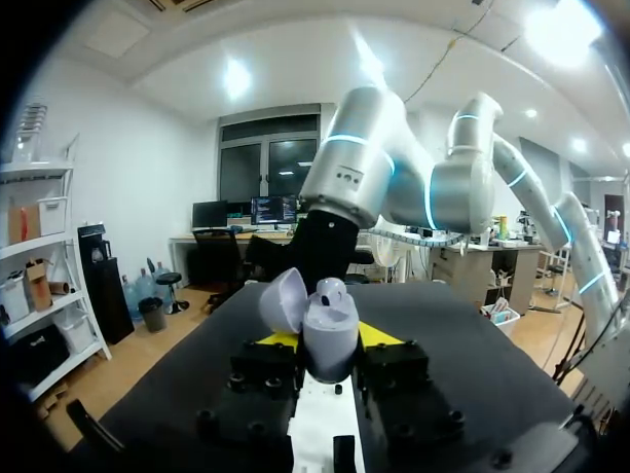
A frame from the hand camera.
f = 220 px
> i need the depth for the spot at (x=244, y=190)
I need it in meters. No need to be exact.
roughly 3.08 m
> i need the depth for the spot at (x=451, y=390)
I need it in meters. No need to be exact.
roughly 0.20 m
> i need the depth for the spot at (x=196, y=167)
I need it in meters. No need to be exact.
roughly 2.74 m
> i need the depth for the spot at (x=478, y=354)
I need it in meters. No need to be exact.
roughly 0.26 m
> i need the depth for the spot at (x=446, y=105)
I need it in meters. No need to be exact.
roughly 2.08 m
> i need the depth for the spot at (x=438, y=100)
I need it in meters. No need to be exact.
roughly 2.01 m
